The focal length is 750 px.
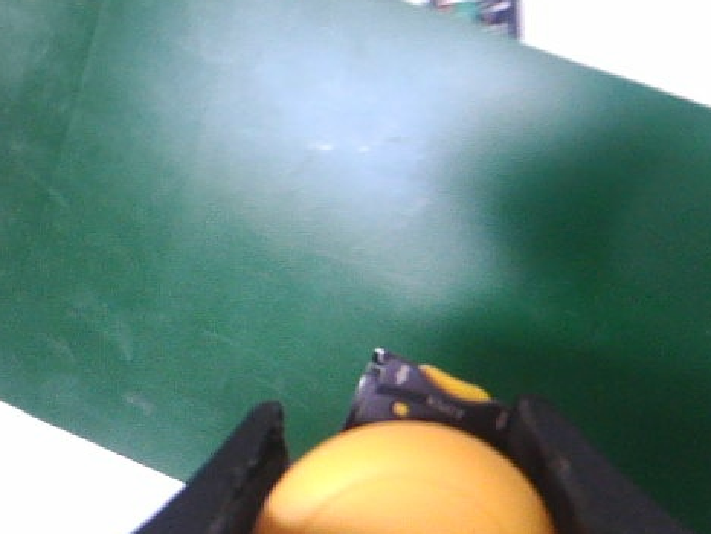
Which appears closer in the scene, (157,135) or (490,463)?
(490,463)

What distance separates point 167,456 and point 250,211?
77mm

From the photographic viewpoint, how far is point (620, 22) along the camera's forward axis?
0.245m

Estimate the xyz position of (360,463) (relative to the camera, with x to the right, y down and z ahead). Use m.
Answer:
(0.001, 0.024, 0.092)

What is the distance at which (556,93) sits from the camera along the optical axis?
18.4cm

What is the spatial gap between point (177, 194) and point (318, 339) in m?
0.056

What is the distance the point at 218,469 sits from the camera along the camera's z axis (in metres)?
0.093

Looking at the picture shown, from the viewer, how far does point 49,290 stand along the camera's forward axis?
0.223 metres

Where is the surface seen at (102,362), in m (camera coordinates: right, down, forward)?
(-0.073, 0.027, 0.223)

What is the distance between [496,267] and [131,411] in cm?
11.3

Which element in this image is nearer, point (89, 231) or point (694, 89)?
point (89, 231)

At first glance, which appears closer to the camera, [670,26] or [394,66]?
[394,66]

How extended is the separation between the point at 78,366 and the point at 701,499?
6.91 inches

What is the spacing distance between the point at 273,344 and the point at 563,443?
0.125 metres

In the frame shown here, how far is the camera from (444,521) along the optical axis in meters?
0.086

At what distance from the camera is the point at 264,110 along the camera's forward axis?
0.201 metres

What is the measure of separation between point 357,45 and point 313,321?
2.92 inches

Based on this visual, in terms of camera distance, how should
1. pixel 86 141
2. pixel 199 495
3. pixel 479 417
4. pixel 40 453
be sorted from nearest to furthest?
1. pixel 199 495
2. pixel 479 417
3. pixel 86 141
4. pixel 40 453

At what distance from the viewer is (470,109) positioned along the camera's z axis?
189mm

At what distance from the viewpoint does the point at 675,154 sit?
0.180 meters

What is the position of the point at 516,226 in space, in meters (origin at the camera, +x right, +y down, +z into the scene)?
(0.041, -0.010, 0.191)

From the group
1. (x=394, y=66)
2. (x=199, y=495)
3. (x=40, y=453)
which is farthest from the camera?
(x=40, y=453)

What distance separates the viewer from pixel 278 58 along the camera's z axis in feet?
0.650
